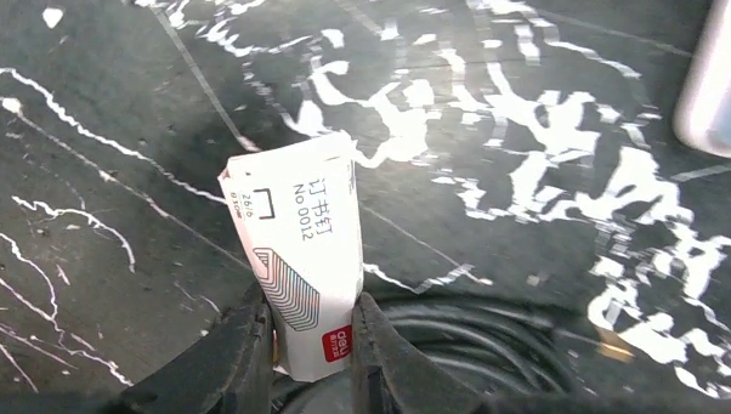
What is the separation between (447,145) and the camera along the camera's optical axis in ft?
0.554

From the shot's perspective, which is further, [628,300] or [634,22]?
[628,300]

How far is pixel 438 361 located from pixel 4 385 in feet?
0.477

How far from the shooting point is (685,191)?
7.60 inches

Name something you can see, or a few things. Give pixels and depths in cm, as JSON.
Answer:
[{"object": "small white printed box", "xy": [301, 248], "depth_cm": 12.0}]

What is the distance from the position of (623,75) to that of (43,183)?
181 millimetres

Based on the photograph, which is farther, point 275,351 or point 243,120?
point 243,120

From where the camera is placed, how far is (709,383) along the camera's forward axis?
0.225 metres

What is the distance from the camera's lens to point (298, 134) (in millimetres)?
158

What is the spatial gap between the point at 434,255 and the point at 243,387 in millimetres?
110

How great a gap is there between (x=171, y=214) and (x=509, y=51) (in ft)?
0.372

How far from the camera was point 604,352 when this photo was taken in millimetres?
208

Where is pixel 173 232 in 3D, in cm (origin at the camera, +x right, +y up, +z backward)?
(-6.0, -0.8, -15.8)

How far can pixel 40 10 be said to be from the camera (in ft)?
0.436

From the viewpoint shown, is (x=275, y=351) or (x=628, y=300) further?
(x=628, y=300)

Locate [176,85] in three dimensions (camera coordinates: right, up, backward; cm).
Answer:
(-5.3, 3.4, -14.6)

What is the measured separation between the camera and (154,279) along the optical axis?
16.1 cm

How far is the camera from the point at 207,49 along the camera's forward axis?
145 mm
